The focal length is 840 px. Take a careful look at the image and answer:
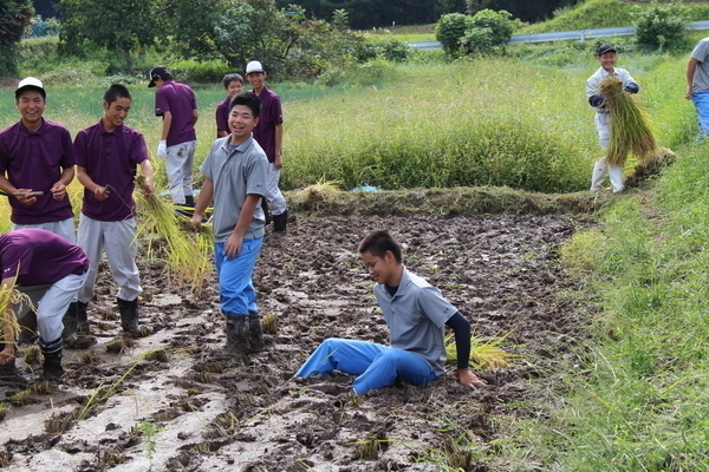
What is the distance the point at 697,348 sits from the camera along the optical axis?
384 cm

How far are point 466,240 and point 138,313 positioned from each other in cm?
330

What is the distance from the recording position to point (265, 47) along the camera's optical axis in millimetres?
29656

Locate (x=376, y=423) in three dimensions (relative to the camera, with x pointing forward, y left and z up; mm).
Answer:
(3865, -100, -860)

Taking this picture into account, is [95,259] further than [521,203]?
No

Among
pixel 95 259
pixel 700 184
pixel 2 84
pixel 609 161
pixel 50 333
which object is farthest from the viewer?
pixel 2 84

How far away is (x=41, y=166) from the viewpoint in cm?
525

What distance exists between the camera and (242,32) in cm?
2869

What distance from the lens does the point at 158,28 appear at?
31.8 metres

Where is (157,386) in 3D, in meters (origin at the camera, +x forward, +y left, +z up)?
(4.59, 1.07, -0.82)

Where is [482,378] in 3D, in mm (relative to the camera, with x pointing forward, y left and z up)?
(4414, -672, -747)

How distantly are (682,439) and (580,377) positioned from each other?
3.91 feet

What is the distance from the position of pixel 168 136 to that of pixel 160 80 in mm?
573

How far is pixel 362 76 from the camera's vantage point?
24594 millimetres

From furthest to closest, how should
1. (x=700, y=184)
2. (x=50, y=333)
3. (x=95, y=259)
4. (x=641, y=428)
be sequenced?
(x=700, y=184)
(x=95, y=259)
(x=50, y=333)
(x=641, y=428)

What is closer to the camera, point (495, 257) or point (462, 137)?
point (495, 257)

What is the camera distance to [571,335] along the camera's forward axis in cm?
508

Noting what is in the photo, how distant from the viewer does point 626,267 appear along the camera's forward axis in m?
5.83

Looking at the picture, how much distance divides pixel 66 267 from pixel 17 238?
38 centimetres

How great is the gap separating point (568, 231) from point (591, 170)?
2344 millimetres

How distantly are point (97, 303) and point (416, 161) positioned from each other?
5.12m

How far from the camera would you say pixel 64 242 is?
4.76 meters

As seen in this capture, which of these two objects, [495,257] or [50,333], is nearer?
[50,333]
